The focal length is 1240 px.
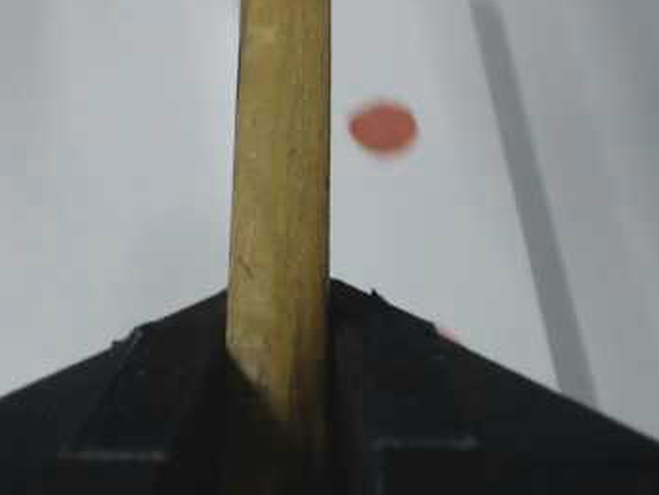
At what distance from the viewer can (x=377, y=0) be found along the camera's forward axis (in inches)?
12.65

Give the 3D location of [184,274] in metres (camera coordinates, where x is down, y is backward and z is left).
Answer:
(0.007, -0.303, 0.036)

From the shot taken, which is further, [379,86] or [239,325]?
[379,86]

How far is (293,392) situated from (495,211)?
7.13 inches

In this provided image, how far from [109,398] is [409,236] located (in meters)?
0.198

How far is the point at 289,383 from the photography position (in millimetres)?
123

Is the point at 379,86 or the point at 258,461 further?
the point at 379,86

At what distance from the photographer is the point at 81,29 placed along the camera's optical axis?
332 millimetres

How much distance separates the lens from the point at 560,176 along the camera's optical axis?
1.053ft

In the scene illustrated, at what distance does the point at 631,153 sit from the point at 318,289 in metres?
0.215

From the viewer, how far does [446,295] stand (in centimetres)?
28.6

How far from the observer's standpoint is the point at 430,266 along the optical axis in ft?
0.949

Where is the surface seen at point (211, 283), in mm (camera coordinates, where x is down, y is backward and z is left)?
(9, -302, 29)

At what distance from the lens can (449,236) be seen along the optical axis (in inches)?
11.54

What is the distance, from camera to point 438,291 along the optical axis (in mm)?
287

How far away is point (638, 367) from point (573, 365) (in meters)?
0.016

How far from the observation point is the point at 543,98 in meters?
0.331

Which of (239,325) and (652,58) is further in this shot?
(652,58)

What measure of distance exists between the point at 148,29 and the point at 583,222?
0.126 metres

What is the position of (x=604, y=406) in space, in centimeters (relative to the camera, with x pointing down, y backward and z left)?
(3.8, -29.6, -6.5)

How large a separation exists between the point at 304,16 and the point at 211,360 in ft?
0.137
